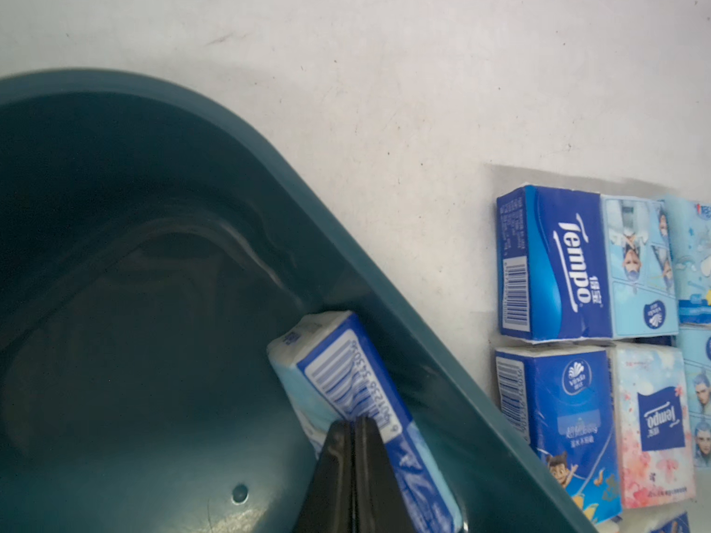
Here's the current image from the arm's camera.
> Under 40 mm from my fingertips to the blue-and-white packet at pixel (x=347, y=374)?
yep
